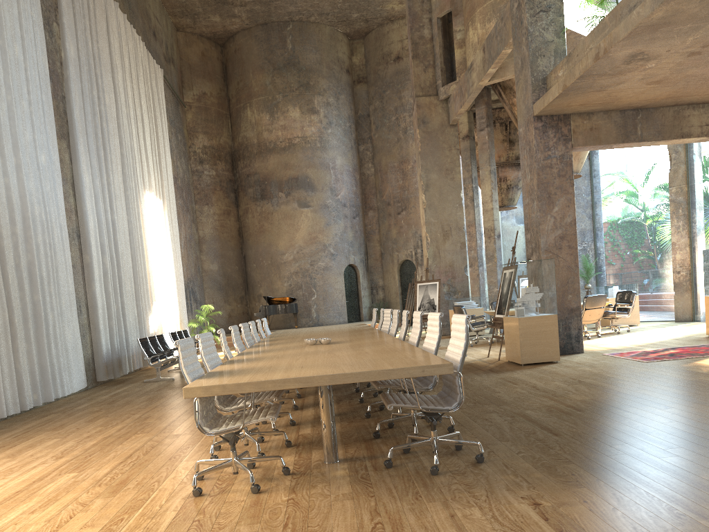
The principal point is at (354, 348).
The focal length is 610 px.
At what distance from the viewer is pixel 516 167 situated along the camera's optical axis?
60.3 ft

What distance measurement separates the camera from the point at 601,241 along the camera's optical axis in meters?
28.9

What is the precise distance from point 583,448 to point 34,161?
353 inches

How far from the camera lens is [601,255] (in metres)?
29.1

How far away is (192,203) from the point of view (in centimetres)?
2238

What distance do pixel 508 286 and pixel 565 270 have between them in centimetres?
4097

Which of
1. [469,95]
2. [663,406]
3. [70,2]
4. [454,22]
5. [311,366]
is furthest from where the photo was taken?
[454,22]

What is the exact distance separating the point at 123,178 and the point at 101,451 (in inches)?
391

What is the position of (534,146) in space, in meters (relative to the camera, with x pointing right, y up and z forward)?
(2.88, 3.23, 9.74)

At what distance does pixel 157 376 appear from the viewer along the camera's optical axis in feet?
37.5

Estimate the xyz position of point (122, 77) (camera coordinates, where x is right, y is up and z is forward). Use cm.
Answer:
(-549, 641, 1443)

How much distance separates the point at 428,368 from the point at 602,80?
6622 mm

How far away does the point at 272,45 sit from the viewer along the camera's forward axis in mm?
22346

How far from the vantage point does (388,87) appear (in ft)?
76.8

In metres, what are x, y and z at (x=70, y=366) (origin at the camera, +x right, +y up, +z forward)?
(-4.68, -0.29, 10.01)

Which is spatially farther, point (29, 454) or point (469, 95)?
point (469, 95)

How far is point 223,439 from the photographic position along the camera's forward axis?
13.1 ft

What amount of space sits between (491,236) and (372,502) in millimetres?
13403

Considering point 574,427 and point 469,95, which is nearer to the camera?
point 574,427

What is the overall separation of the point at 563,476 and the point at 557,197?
715 cm

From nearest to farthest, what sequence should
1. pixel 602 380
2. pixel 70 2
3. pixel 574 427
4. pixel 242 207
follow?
pixel 574 427 < pixel 602 380 < pixel 70 2 < pixel 242 207

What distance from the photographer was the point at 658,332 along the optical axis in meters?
12.4

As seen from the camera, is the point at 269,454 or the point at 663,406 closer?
the point at 269,454
